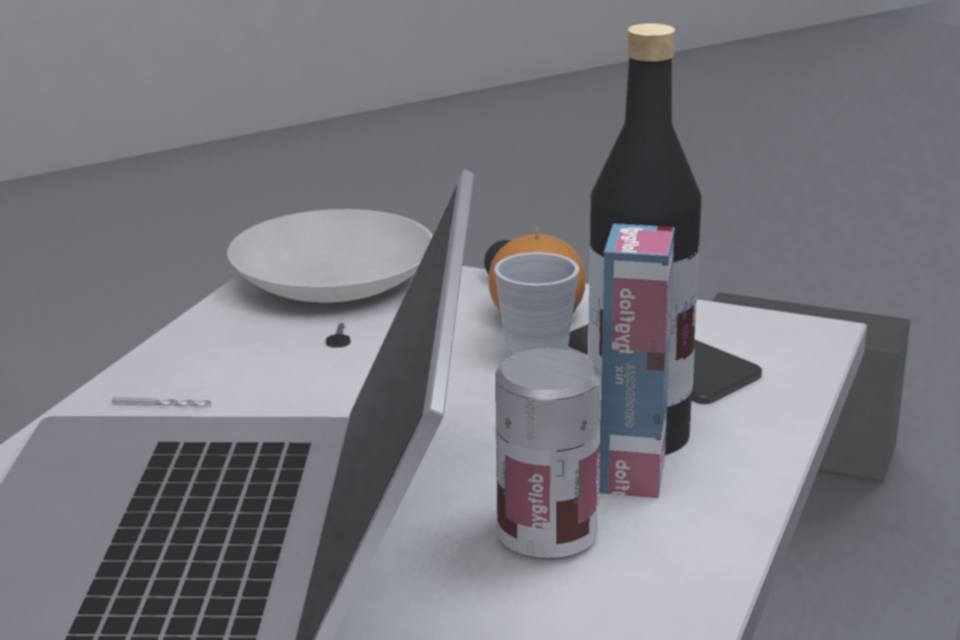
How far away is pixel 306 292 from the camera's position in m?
1.270

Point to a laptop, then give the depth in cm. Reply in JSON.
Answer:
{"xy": [228, 497], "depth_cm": 100.2}

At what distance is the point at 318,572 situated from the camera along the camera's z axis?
0.869m

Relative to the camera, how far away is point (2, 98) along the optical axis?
3.818 meters

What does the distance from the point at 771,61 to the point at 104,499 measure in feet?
13.584

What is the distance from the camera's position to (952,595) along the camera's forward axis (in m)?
2.167

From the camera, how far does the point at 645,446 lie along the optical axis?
998 mm

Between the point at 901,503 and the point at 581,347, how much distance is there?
4.428ft

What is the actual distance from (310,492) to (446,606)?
0.489ft

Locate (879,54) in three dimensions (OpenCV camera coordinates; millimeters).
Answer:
(1318, -876, 4902)

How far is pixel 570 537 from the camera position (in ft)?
3.088

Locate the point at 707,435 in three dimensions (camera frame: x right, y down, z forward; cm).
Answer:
(16.7, 8.5, 109.2)

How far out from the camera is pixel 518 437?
91.5 centimetres

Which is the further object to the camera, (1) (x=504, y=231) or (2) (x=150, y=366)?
(1) (x=504, y=231)

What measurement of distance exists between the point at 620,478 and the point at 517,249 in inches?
11.25

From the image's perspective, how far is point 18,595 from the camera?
0.903 m

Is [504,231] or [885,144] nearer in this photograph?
[504,231]

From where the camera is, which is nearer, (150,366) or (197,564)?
(197,564)
